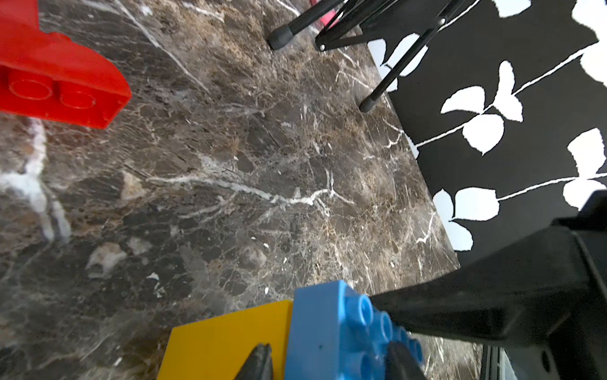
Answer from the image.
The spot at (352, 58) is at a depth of 0.533 meters.
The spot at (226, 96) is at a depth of 0.241 meters.
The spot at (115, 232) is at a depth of 0.149 meters.
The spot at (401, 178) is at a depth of 0.513 meters.
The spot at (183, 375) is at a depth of 0.125 meters.
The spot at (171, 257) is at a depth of 0.166 meters.
